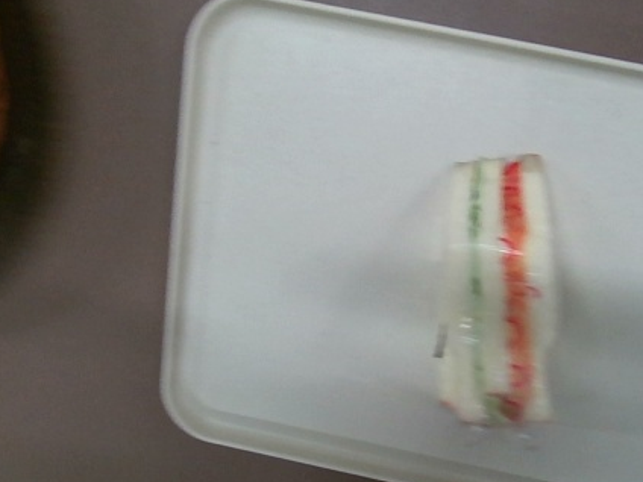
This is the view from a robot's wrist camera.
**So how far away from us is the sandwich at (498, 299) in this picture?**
around 11.7 inches

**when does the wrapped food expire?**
Can't tell from the photo, no expiry date is readable.

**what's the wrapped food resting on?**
It's resting on the tray.

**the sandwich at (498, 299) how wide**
around 2.4 inches

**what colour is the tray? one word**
White

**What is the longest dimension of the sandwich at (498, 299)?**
around 5.7 inches

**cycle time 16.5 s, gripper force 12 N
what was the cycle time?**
The cycle time was 16.5 s.

